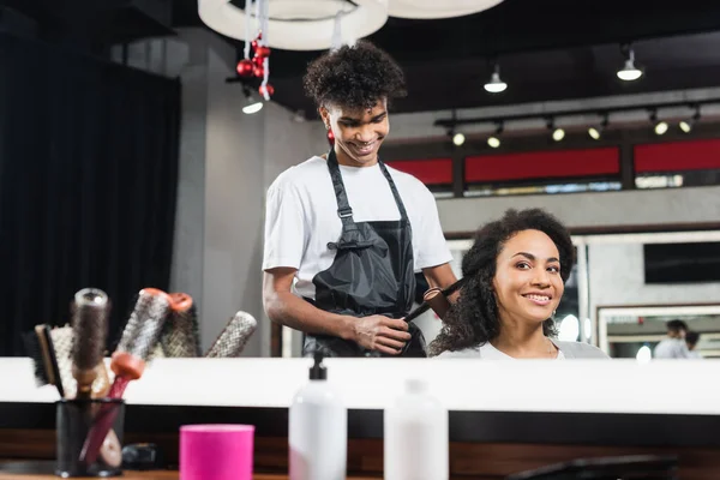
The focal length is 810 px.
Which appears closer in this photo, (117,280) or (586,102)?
(586,102)

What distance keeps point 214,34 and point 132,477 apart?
113 centimetres

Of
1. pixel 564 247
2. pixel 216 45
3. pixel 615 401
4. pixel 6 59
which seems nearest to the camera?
pixel 615 401

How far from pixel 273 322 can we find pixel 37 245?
1125 mm

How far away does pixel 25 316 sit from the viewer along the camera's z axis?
86.2 inches

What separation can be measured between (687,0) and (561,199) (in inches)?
21.5

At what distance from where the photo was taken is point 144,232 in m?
2.46

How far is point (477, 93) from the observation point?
6.26 ft

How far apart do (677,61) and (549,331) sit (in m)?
0.67

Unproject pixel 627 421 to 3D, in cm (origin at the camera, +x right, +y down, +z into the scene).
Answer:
(42, 28, 126)

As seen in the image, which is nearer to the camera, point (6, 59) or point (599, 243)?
point (599, 243)

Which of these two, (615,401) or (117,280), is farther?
(117,280)

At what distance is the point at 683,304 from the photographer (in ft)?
5.37

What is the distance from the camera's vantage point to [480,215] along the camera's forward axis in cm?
182

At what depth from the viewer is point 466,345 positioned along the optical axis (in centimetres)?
169

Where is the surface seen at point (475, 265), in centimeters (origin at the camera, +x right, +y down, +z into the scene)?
(25, 6, 176)

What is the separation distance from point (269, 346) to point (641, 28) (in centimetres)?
114

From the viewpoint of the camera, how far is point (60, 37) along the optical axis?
8.18 ft

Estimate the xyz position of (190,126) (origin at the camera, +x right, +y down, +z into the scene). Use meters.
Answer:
(-0.48, -0.32, 2.27)

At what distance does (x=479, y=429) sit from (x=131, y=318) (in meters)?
0.67

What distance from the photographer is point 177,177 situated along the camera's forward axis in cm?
229

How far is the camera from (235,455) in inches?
49.5

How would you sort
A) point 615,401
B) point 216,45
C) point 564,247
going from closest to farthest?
point 615,401 < point 564,247 < point 216,45
